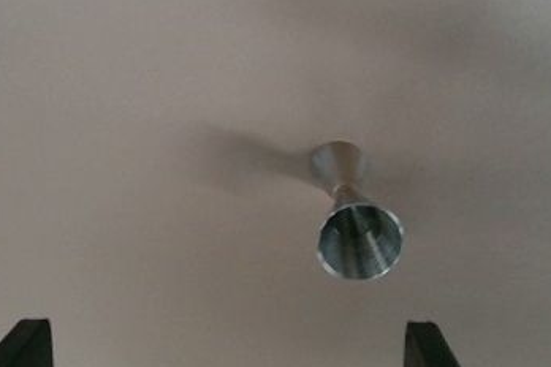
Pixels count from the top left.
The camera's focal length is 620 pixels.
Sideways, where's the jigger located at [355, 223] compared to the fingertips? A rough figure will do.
0.06 m right
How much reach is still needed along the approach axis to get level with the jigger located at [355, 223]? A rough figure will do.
0.21 m
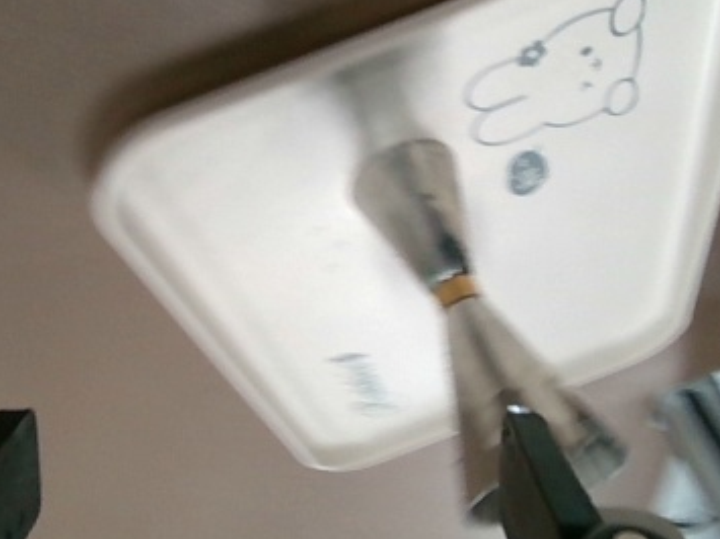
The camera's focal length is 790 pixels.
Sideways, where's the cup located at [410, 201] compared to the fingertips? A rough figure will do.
0.04 m right
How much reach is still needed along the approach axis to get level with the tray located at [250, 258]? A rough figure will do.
0.13 m
